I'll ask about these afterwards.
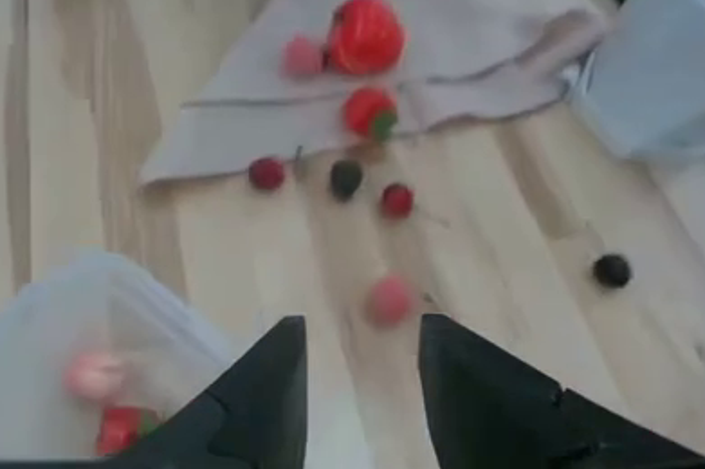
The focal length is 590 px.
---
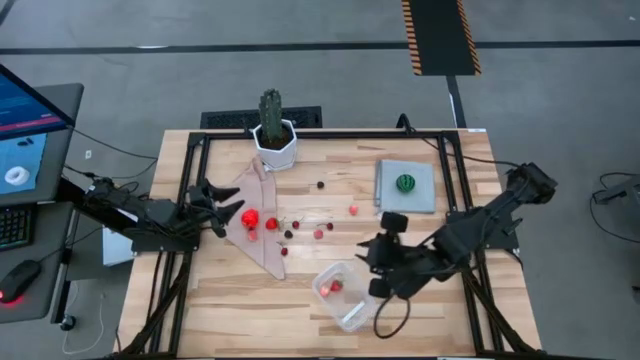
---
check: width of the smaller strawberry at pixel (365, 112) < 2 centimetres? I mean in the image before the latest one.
Nope.
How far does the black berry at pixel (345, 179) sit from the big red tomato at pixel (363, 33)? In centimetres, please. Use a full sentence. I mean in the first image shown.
The actual distance between the big red tomato at pixel (363, 33) and the black berry at pixel (345, 179) is close to 12.4 centimetres.
